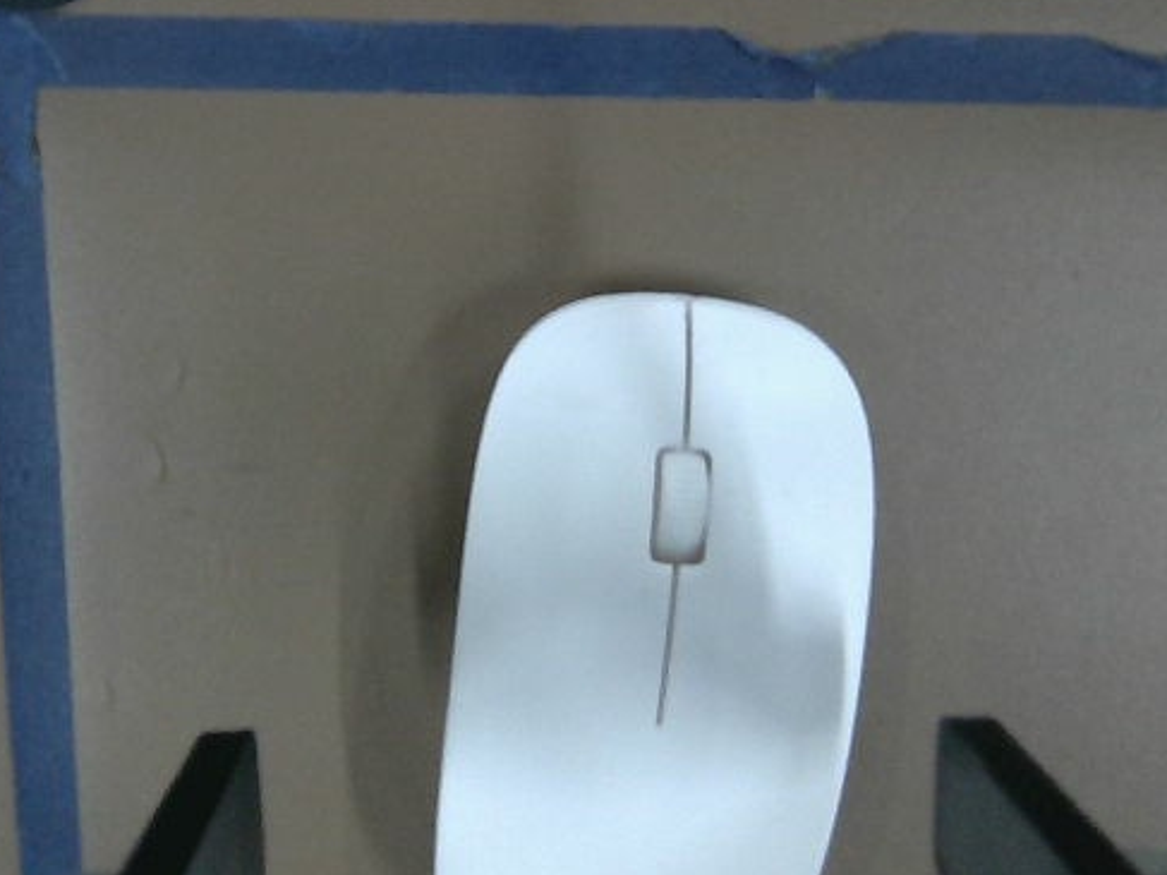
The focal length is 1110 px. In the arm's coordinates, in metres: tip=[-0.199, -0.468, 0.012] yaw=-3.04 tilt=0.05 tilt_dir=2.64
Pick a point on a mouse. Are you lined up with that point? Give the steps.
Mouse: pixel (657, 610)
Going straight down, the gripper lands at: (590, 748)
Gap right in the picture ≈ 0.010 m
Gap up in the picture ≈ 0.021 m
Picture right, in the arm's axes = (cos(yaw), sin(yaw)) = (cos(-3.04), sin(-3.04)) = (-0.995, -0.101)
Picture up, in the arm's axes = (-sin(yaw), cos(yaw)) = (0.101, -0.995)
Move = gap right * picture right + gap up * picture up = 0.010 * (-0.995, -0.101) + 0.021 * (0.101, -0.995) = (-0.008, -0.022) m
Target = tip + move = (-0.199, -0.468) + (-0.008, -0.022) = (-0.207, -0.490) m
Distance to move = sqrt((-0.008)^2 + (-0.022)^2) = 0.023 m
Lined up (within 0.02 m)? 0.023 >= 0.02, so no
